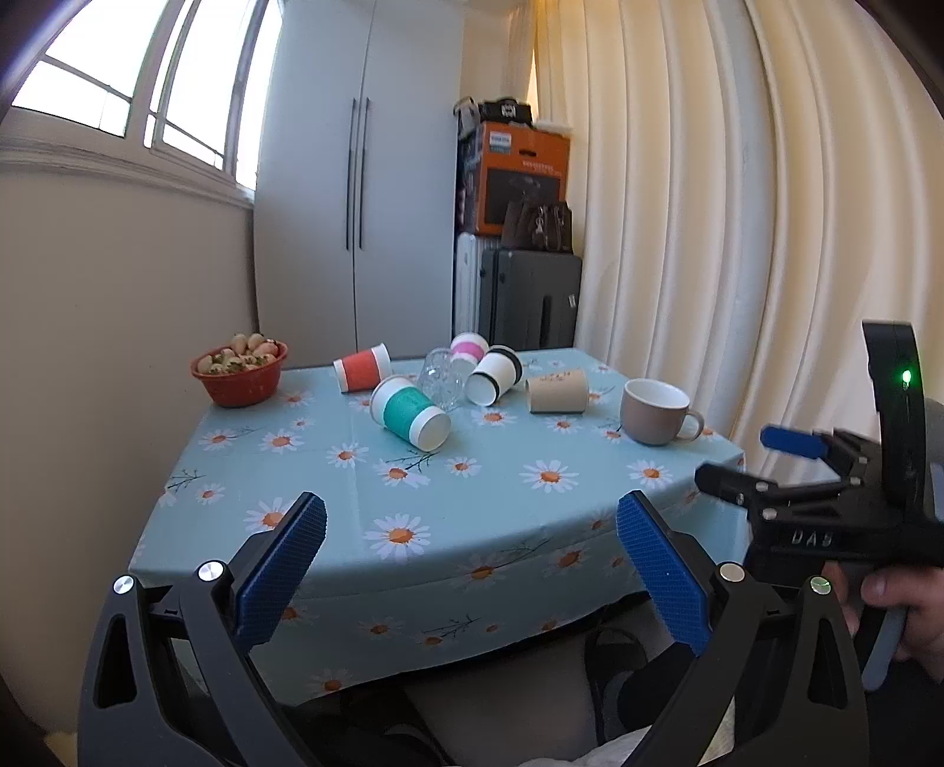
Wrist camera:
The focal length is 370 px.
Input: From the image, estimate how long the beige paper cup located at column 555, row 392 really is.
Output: 0.094 m.
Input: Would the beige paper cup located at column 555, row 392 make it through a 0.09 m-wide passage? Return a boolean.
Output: True
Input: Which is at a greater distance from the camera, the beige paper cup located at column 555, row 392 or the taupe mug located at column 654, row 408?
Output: The beige paper cup.
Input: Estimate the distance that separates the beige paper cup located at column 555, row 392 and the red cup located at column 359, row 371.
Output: 0.317 m.
